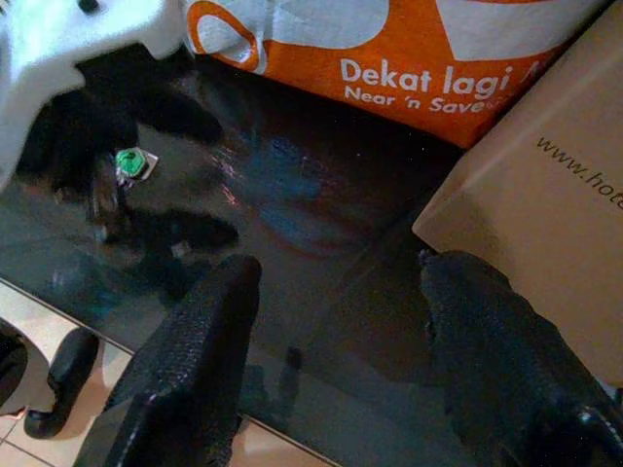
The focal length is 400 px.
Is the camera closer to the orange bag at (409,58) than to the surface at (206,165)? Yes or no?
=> Yes.
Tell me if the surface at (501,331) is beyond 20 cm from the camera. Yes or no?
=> No.
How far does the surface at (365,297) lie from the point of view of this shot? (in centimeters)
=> 25.3 cm.
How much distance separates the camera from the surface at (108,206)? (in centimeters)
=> 25.4 cm.
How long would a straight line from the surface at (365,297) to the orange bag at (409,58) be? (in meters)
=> 0.149 m.
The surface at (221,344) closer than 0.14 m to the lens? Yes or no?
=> Yes.
